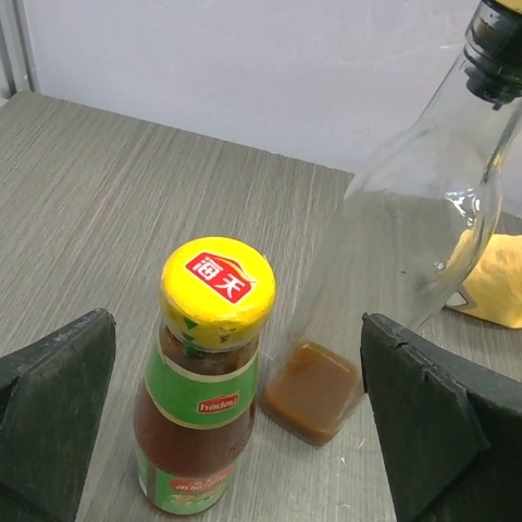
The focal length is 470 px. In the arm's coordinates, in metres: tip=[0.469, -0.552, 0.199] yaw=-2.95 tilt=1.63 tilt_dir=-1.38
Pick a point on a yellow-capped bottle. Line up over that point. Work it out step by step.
Yellow-capped bottle: at (198, 386)
Going straight down, the gripper lands at: (236, 320)
Offset right in the picture ≈ -0.011 m
Offset up in the picture ≈ -0.015 m
Picture right, in the arm's axes = (cos(yaw), sin(yaw)) = (cos(-2.95), sin(-2.95)) = (-0.982, -0.190)
Picture up, in the arm's axes = (-sin(yaw), cos(yaw)) = (0.190, -0.982)
Move = offset right × picture right + offset up × picture up = -0.011 × (-0.982, -0.190) + (-0.015) × (0.190, -0.982) = (0.008, 0.017) m
Goal = tip + move = (0.469, -0.552) + (0.008, 0.017) = (0.477, -0.535) m
Length of the move = √(0.008² + 0.017²) = 0.019 m
Already lined up (within 0.02 m)? 0.019 < 0.02, so yes
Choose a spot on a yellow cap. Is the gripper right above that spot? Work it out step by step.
Yellow cap: at (216, 274)
Going straight down, the gripper lands at: (236, 320)
Offset right in the picture ≈ -0.008 m
Offset up in the picture ≈ -0.001 m
Picture right, in the arm's axes = (cos(yaw), sin(yaw)) = (cos(-2.95), sin(-2.95)) = (-0.982, -0.190)
Picture up, in the arm's axes = (-sin(yaw), cos(yaw)) = (0.190, -0.982)
Move = offset right × picture right + offset up × picture up = -0.008 × (-0.982, -0.190) + (-0.001) × (0.190, -0.982) = (0.008, 0.003) m
Goal = tip + move = (0.469, -0.552) + (0.008, 0.003) = (0.477, -0.549) m
Length of the move = √(0.008² + 0.003²) = 0.009 m
Lined up (within 0.02 m)? 0.009 < 0.02, so yes
